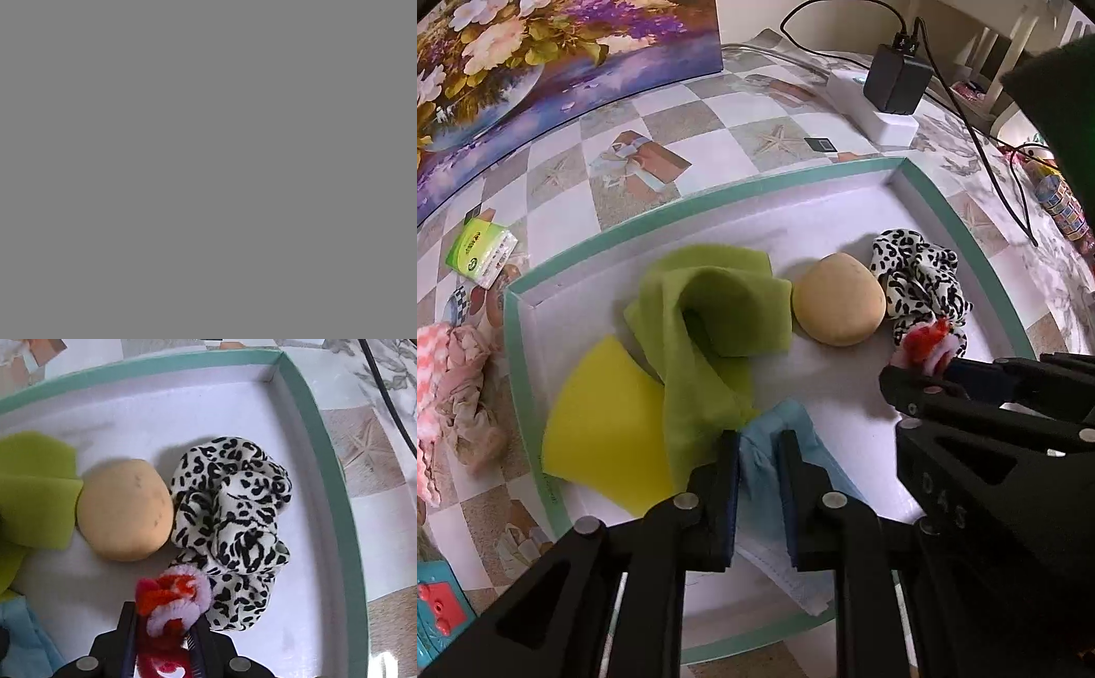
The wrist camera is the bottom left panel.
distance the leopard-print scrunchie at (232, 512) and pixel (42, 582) 110 mm.
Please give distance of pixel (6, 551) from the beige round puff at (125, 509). 72 mm.
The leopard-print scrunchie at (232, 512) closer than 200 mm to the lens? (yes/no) Yes.
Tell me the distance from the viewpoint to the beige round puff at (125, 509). 125 mm.
